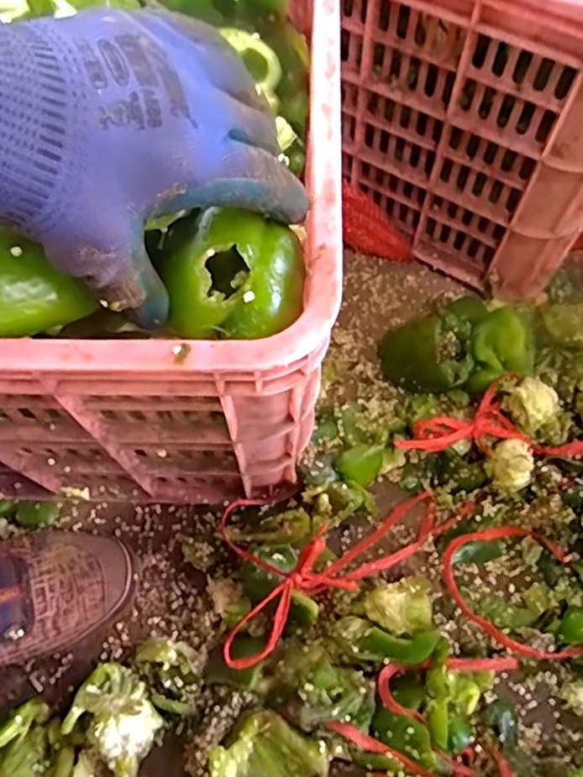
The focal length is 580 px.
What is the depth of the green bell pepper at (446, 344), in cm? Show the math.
Opposite edges: (384, 375), (528, 323)
Actual size ≈ 14.2 cm
Size in pixels = √((528 - 384)² + (375 - 323)²) = 153 px
Distance = focal length · actual size / size in pixels = 580 · 14.2 / 153 = 53.8 cm
